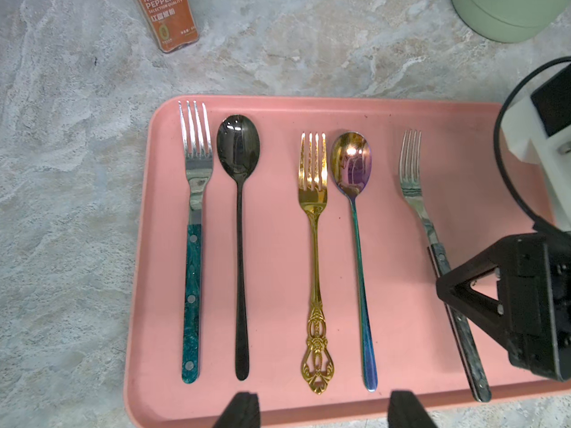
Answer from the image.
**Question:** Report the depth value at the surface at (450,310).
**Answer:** 0.238 metres

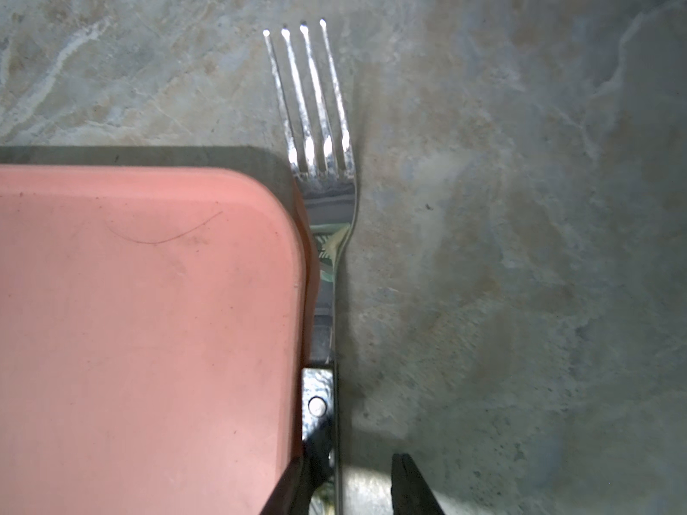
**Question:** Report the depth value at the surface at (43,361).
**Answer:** 0.124 metres

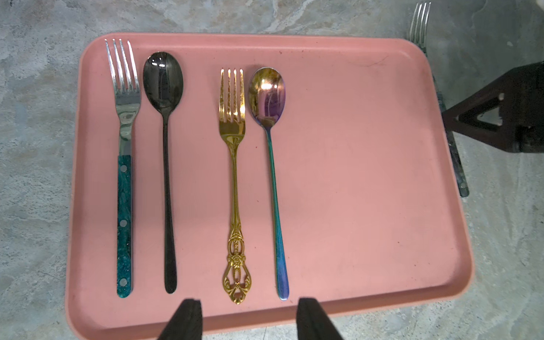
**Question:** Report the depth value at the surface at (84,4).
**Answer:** 0.246 metres

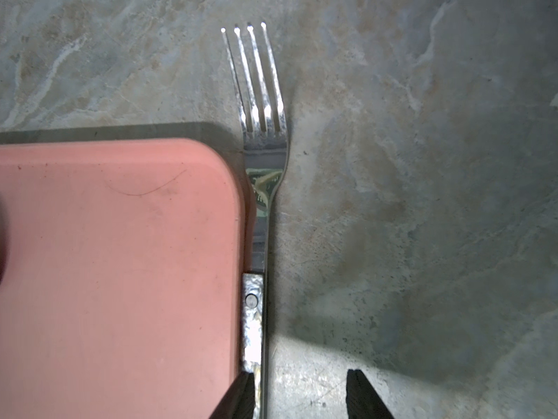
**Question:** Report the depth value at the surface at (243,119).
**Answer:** 0.125 metres

